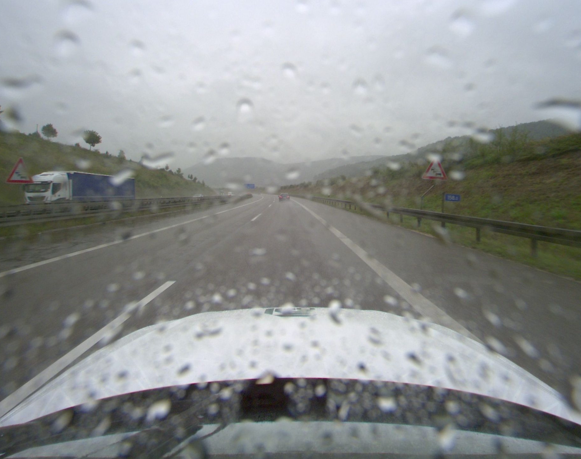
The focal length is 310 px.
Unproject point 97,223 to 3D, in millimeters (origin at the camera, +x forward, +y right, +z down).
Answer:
(16683, -10610, -365)

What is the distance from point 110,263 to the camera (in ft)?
23.1

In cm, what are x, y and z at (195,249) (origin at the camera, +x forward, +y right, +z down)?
(840, -259, 52)

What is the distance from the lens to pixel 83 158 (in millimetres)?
12993

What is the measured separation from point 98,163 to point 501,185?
1962cm

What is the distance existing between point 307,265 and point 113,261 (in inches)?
176

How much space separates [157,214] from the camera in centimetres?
2388

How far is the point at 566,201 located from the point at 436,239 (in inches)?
225

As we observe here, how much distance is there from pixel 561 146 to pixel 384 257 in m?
14.3

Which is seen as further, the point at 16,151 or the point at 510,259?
the point at 16,151

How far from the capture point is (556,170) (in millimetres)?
13611

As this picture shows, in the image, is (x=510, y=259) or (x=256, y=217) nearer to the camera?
(x=510, y=259)

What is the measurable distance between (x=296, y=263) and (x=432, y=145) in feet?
25.6

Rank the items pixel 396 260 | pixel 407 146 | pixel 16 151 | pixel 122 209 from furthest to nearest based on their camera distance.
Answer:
pixel 16 151, pixel 122 209, pixel 407 146, pixel 396 260

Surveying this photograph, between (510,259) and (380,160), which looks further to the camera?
(380,160)

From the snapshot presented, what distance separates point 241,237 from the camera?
10.7 metres

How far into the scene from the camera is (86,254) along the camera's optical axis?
322 inches

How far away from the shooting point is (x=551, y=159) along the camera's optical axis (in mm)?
14944

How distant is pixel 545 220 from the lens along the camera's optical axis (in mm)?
10868

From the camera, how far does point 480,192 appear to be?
669 inches

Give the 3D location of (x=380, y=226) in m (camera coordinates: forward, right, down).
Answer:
(13.64, 3.88, -0.17)

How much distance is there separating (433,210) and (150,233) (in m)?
11.3

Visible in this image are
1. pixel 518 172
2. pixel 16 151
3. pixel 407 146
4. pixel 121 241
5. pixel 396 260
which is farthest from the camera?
pixel 16 151
